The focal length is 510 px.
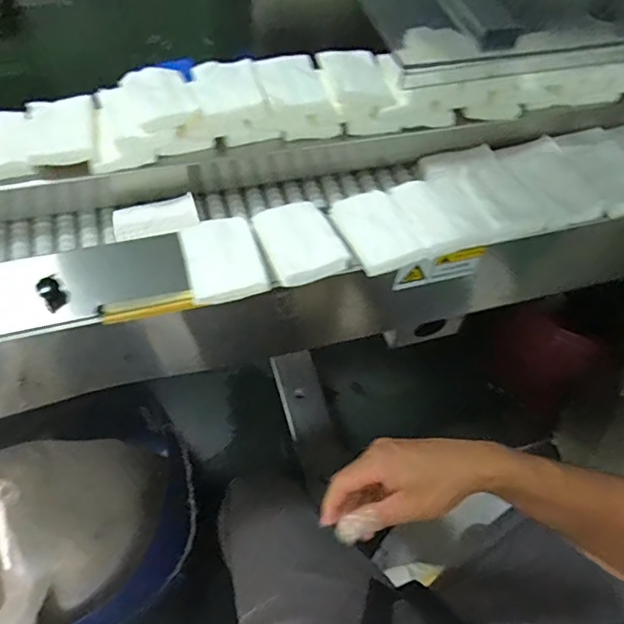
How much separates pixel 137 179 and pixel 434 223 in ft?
1.232

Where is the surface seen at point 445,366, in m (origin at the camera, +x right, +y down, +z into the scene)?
(0.344, 0.142, 1.313)

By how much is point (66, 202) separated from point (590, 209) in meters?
0.635

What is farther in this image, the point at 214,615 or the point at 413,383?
the point at 413,383

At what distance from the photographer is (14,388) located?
829 millimetres

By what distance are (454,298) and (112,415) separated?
773 mm

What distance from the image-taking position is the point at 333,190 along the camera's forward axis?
70.2 centimetres

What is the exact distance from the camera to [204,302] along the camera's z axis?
0.497 m

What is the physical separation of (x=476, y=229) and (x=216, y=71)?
366mm

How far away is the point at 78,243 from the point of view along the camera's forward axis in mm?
619

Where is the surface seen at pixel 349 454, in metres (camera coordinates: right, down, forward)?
(0.091, 0.347, 1.226)

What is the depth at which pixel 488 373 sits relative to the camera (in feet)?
4.141

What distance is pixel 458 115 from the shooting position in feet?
2.298

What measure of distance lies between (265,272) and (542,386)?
934mm

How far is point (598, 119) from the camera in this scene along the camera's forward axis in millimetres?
759

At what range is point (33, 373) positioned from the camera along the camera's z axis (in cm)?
83.7

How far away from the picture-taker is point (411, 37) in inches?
26.71

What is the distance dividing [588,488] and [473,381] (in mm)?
877

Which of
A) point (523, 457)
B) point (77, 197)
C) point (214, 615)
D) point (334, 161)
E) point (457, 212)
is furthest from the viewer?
point (214, 615)

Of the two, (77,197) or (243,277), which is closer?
(243,277)

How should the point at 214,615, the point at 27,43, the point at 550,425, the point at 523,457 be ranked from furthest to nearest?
the point at 27,43 > the point at 550,425 > the point at 214,615 > the point at 523,457

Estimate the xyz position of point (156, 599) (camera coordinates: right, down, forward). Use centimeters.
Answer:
(-31.3, 58.0, 100.4)

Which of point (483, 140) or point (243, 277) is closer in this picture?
point (243, 277)
